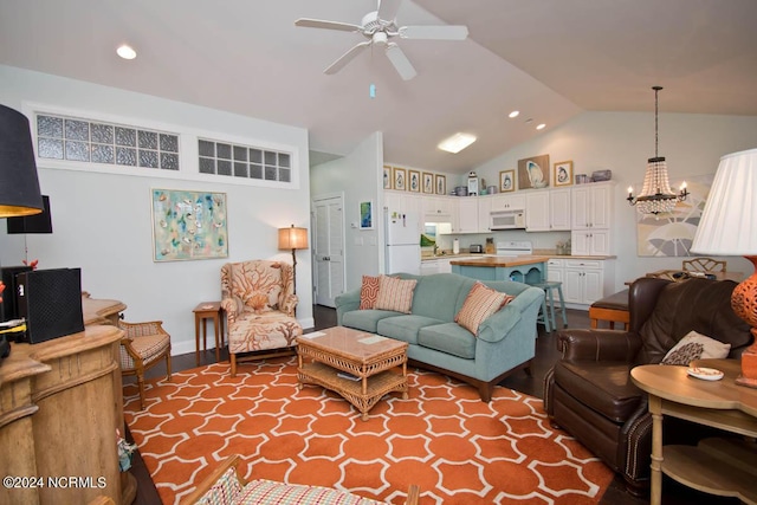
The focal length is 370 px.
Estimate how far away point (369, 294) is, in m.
4.297
